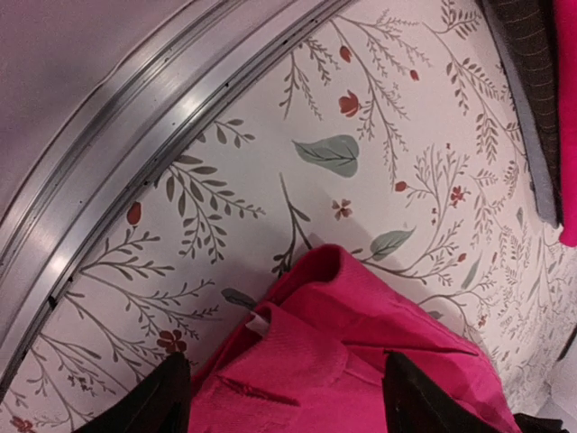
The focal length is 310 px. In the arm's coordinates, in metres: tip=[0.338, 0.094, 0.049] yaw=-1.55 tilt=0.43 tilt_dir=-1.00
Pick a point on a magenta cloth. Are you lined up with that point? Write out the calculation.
Magenta cloth: pixel (309, 376)
Where the gripper would land: (275, 348)
Offset right in the image ≈ 0.013 m
Offset up in the image ≈ -0.017 m
Image right, in the arm's axes = (cos(yaw), sin(yaw)) = (cos(-1.55), sin(-1.55)) = (0.021, -1.000)
Image up, in the arm's axes = (-sin(yaw), cos(yaw)) = (1.000, 0.021)
Move = offset right · image right + offset up · image up = 0.013 · (0.021, -1.000) + (-0.017) · (1.000, 0.021) = (-0.017, -0.013) m
New position = tip + move = (0.338, 0.094) + (-0.017, -0.013) = (0.321, 0.081) m
Distance to move = √((-0.017)² + (-0.013)²) = 0.021 m
Lined up (within 0.02 m)? 0.021 ≥ 0.02, so no
